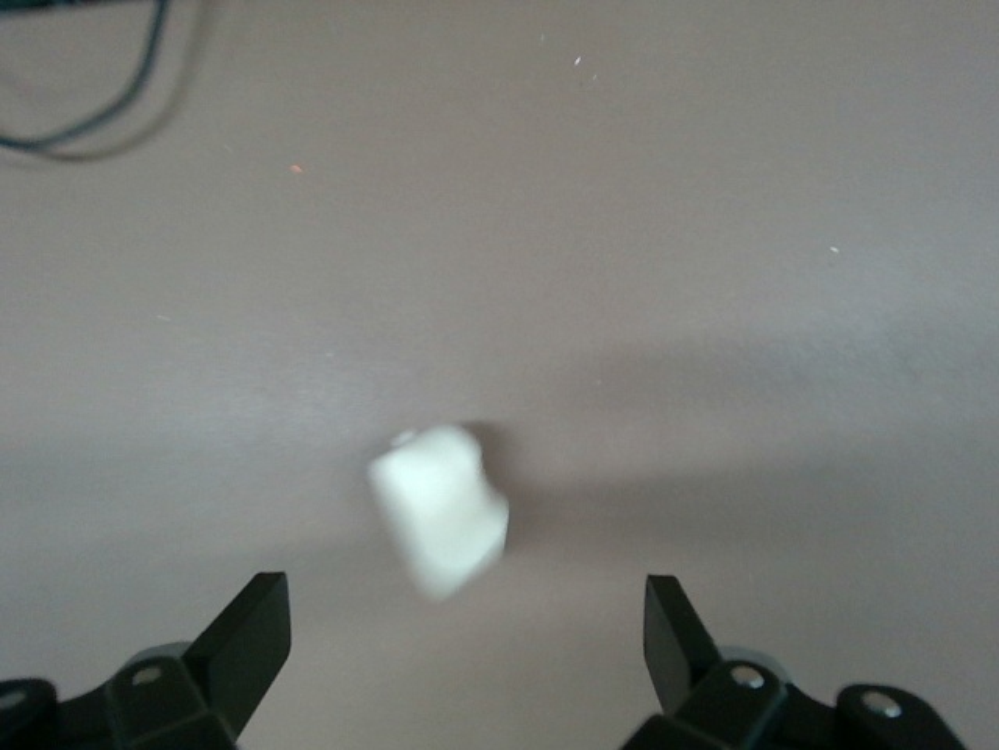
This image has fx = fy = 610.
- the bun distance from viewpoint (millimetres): 306
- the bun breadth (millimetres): 57
